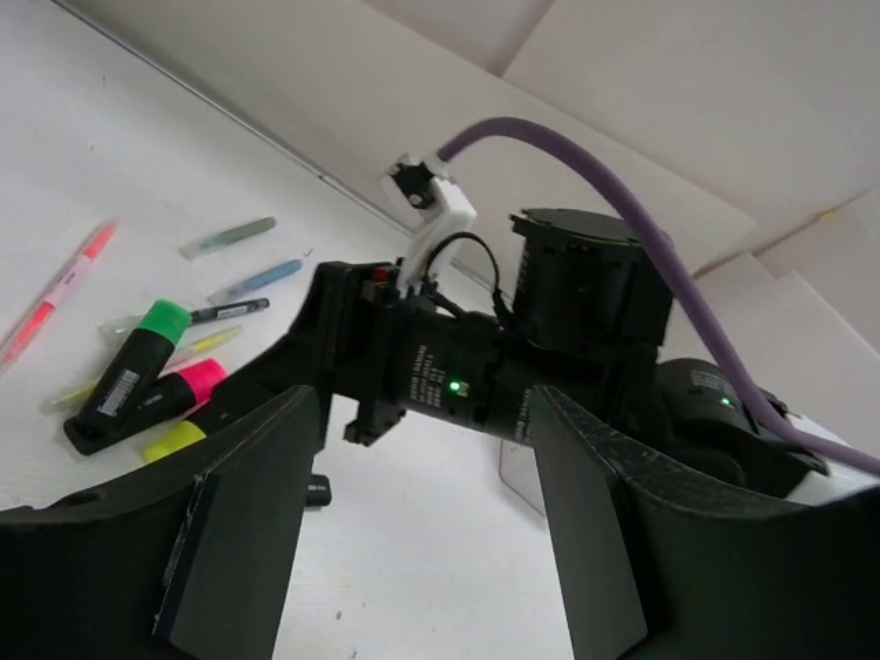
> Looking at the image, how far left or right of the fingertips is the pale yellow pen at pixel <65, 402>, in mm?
211 millimetres to the left
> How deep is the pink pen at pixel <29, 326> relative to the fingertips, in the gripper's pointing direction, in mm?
Around 120 millimetres
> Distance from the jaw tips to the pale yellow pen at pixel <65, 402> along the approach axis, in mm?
Around 83 millimetres
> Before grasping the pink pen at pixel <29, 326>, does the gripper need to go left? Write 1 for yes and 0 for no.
1
